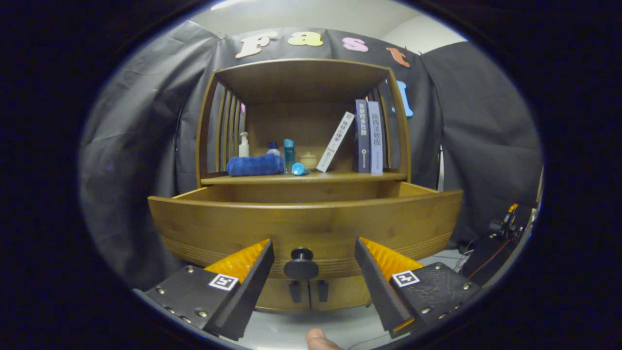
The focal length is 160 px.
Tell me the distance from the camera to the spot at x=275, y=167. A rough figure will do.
Approximately 464 mm
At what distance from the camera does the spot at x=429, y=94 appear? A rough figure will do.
Approximately 775 mm
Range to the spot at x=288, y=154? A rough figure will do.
Approximately 605 mm
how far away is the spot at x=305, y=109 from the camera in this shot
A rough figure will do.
Approximately 675 mm
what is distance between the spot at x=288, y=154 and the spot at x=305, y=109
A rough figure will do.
Approximately 280 mm
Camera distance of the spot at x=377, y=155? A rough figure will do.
Approximately 429 mm
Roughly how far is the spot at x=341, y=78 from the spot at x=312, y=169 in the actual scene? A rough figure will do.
Approximately 410 mm
